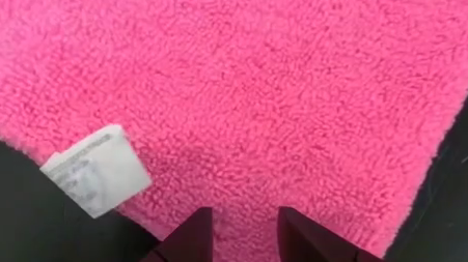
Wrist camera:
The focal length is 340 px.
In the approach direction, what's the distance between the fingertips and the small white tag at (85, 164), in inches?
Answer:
Approx. 0.3 in.
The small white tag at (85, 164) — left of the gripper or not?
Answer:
Yes.
